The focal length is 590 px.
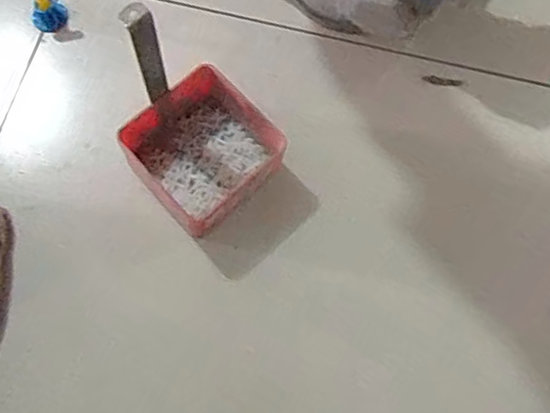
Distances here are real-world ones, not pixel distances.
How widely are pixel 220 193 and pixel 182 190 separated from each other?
3.1 centimetres

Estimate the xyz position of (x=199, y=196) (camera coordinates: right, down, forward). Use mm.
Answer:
(-62, -8, 479)

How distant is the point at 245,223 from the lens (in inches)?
18.98

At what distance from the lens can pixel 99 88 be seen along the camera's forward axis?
0.516 meters

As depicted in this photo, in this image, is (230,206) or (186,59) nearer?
(230,206)

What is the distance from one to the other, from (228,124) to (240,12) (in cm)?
12.9

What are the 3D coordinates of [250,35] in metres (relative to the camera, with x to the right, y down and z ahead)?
(-0.023, -0.163, 0.549)

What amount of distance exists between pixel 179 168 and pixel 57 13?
200 mm

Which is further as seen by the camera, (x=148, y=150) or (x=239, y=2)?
(x=239, y=2)

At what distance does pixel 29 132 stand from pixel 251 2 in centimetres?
24.3

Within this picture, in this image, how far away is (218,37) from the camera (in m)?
0.550

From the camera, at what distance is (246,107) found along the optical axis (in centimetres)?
46.3

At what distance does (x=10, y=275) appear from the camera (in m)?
0.459

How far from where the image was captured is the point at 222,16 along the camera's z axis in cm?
55.0

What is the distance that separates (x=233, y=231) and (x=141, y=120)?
11.5 cm

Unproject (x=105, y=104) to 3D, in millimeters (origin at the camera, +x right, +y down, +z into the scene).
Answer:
(-154, -92, 516)

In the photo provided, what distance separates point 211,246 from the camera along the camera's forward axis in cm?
47.1

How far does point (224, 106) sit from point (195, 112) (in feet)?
0.087

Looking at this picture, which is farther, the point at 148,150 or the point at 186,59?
the point at 186,59

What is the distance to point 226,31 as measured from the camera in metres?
0.550

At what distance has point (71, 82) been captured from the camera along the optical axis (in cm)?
51.1
